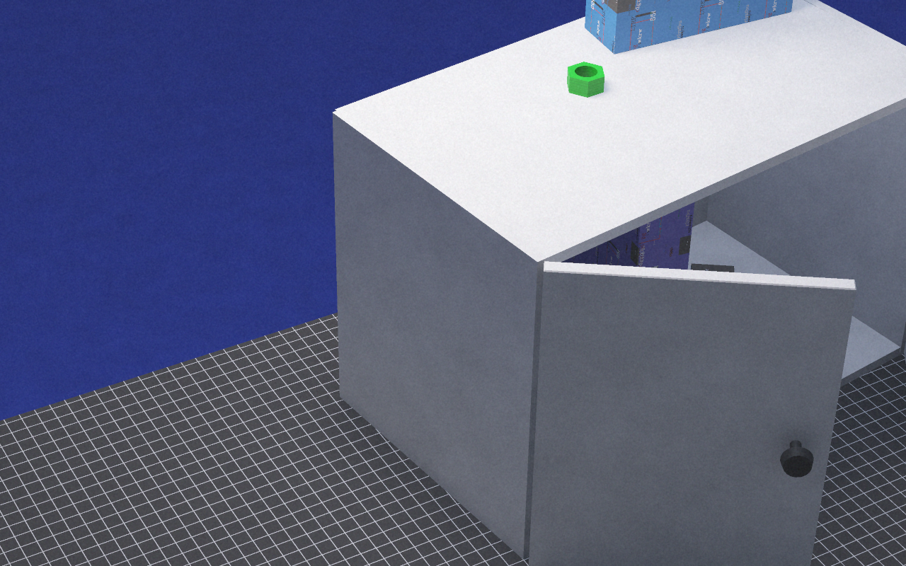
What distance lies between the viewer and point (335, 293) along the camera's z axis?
3.65 metres

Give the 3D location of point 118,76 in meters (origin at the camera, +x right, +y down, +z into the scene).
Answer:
(-0.728, -0.449, 4.280)

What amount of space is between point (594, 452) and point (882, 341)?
481mm

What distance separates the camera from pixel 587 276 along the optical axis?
1.57m

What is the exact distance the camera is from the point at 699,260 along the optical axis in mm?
2141

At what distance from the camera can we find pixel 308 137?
4.09 m

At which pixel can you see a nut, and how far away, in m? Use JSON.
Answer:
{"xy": [585, 79], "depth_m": 1.787}

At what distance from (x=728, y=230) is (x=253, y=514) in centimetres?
66.6

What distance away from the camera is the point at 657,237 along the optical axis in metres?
1.78

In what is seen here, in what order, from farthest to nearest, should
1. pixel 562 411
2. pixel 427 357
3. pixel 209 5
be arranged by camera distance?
1. pixel 209 5
2. pixel 427 357
3. pixel 562 411

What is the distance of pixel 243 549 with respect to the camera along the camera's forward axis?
178.1cm

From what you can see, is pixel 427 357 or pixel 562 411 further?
pixel 427 357

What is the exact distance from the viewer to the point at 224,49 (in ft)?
14.39

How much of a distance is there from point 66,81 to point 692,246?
2.40m

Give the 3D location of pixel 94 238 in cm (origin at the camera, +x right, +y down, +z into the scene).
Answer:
(-68.9, -8.6, 378.1)

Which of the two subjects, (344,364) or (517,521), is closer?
(517,521)

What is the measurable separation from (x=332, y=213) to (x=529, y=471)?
2.19 meters

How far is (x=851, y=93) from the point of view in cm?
180.7
